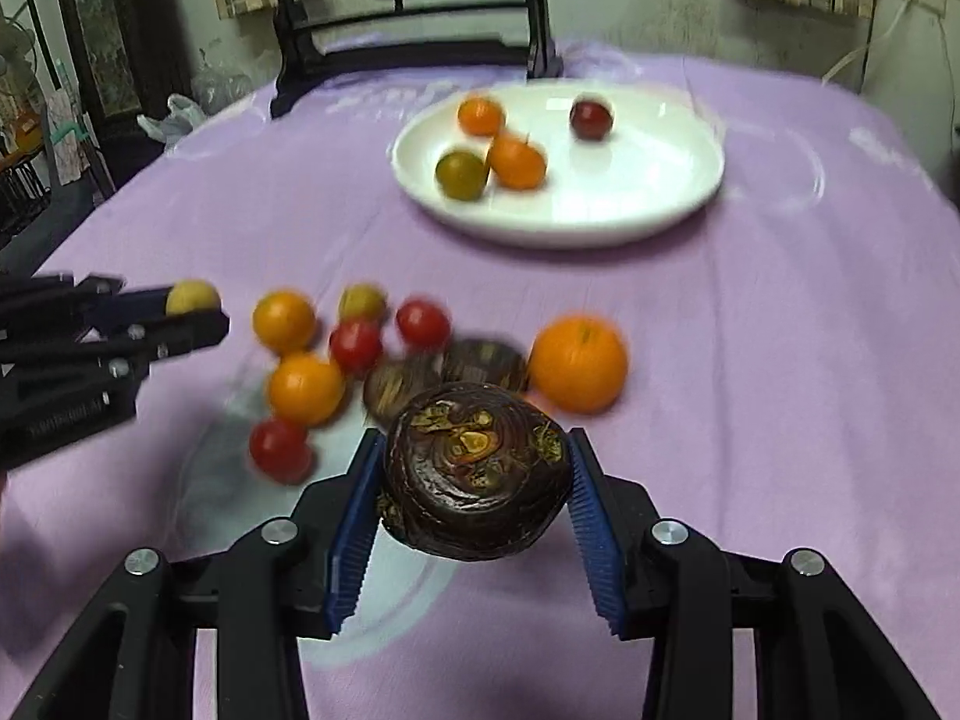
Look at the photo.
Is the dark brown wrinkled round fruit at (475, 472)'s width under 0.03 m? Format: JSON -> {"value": false}
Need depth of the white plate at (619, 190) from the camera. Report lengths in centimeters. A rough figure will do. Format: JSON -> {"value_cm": 34}
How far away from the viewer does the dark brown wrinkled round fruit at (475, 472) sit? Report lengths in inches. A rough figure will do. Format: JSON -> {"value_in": 4}
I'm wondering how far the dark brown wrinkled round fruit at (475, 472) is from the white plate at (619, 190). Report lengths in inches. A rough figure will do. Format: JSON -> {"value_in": 11}
